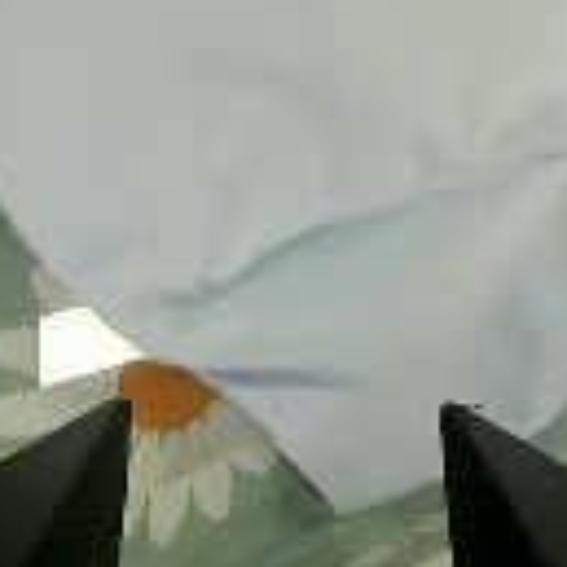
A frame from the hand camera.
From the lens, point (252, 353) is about 31.1 cm away.
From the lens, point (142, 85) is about 25.2 cm away.
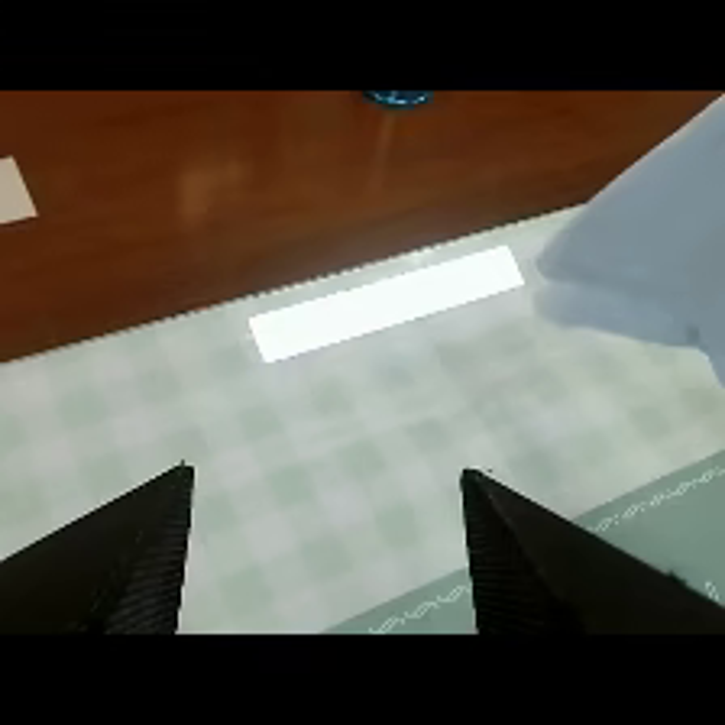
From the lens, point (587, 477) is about 78.2 cm away.
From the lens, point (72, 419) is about 74.7 cm away.
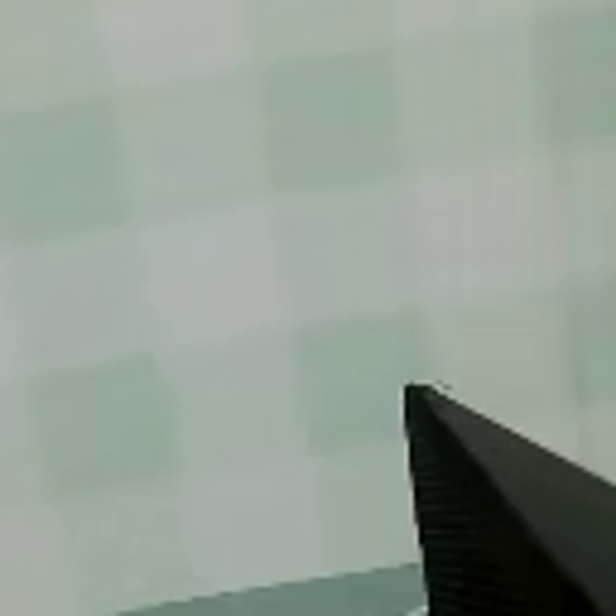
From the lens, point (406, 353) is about 34.3 cm away.
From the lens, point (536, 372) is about 34.8 cm away.
